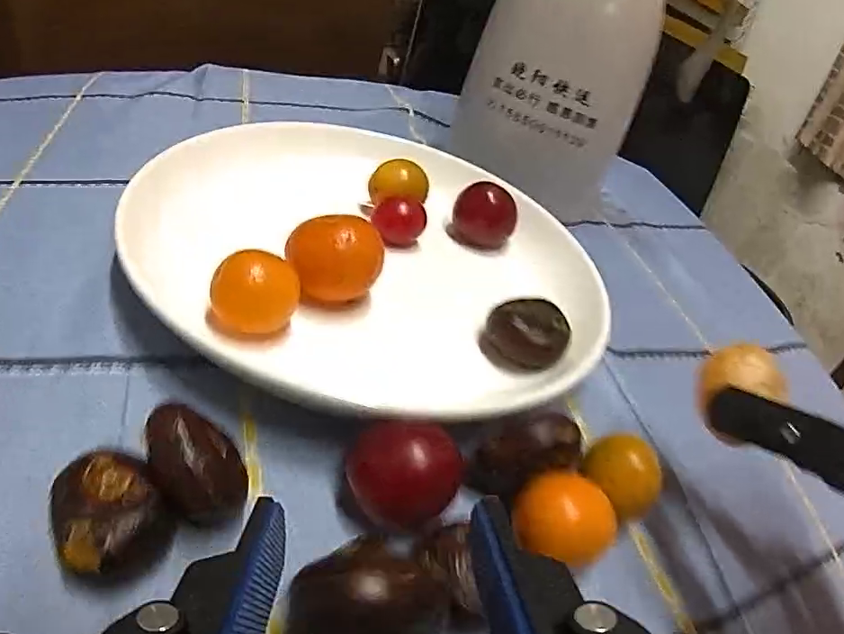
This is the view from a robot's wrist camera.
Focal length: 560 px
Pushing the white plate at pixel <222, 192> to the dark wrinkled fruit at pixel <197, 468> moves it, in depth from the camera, closer
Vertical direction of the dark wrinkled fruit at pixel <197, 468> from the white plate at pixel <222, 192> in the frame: down
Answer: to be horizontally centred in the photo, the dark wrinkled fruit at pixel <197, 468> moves right.
